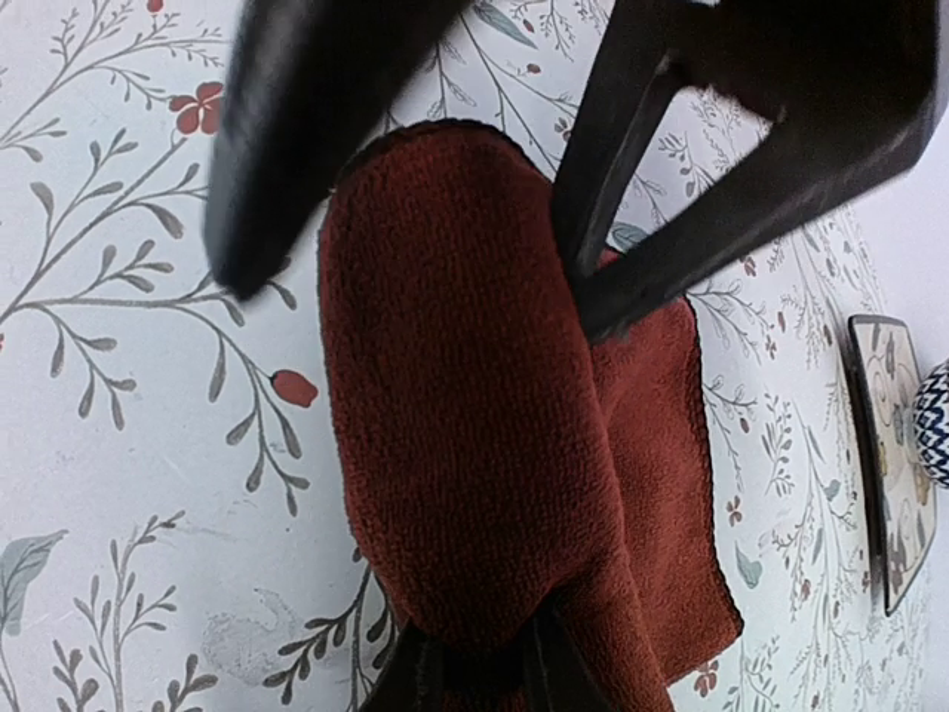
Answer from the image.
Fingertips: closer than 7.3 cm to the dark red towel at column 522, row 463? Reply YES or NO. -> YES
